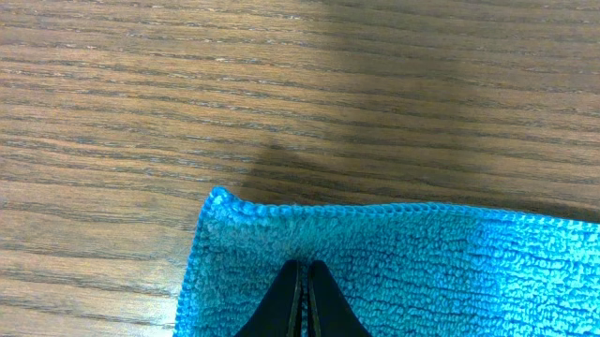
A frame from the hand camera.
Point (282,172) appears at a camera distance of 10 centimetres.
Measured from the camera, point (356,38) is 11 centimetres away.
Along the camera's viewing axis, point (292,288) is 7 centimetres out.
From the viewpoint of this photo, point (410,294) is 10 centimetres away.
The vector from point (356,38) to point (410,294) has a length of 9 centimetres.
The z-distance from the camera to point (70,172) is 10 centimetres.
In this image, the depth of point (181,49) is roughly 11 centimetres.
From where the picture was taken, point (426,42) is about 11 centimetres away.
